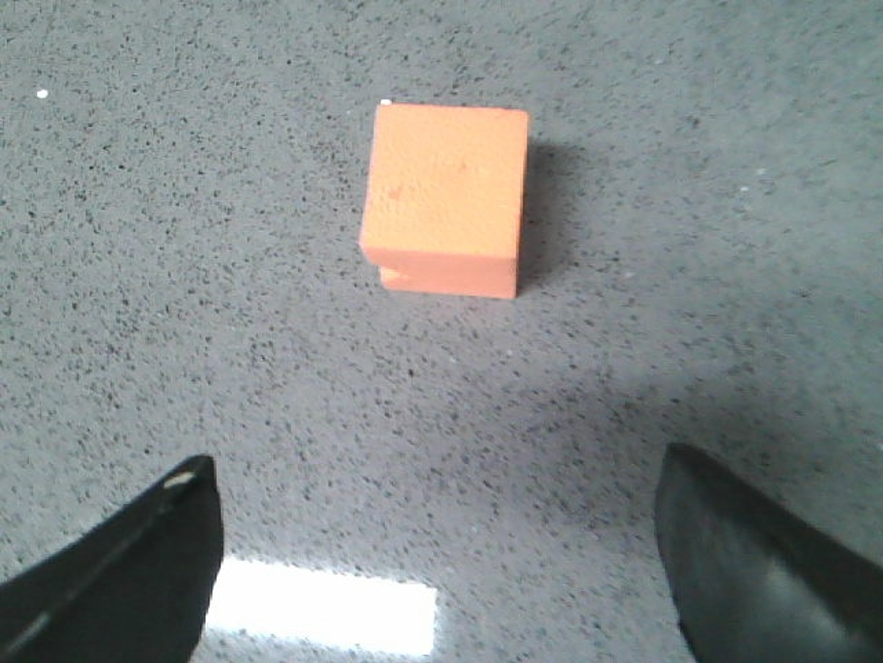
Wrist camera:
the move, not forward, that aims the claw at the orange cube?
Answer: 1 mm to the left / 29 mm up
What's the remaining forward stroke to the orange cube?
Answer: 160 mm
